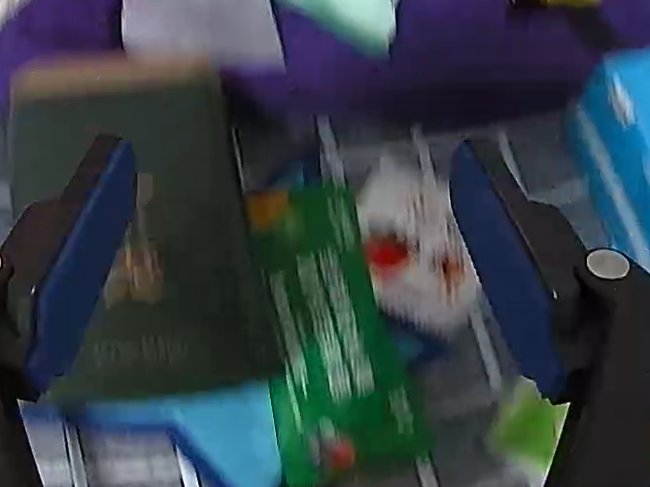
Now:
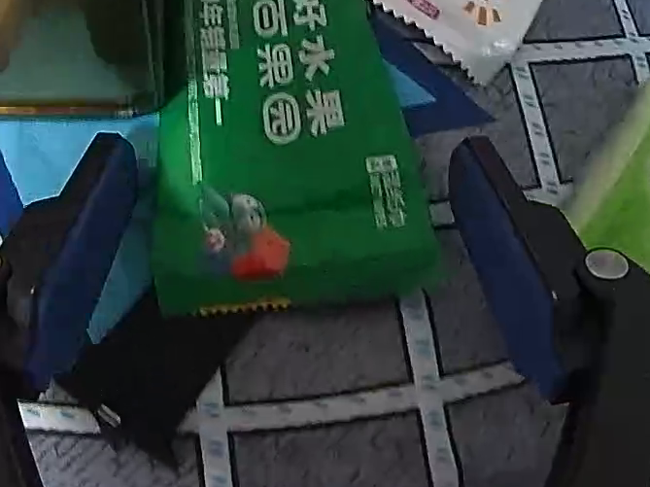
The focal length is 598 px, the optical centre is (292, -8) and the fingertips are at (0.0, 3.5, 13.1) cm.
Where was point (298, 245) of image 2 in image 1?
[358, 445]
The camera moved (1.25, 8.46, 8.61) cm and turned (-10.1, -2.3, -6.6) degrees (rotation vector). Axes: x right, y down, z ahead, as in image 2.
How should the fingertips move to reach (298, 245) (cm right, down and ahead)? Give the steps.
In image 1: (358, 445)
Lens distortion: too large to triangulate
Depth ≈ 10.5 cm
Right of the camera ≈ 0.1 cm
Down from the camera ≈ 4.7 cm
From the fingertips = (right, down, depth) − fingertips = (0.1, 4.7, 10.5) − (0.0, 3.5, 13.1) = (0.1, 1.2, -2.6) cm
Between the fingers? maybe
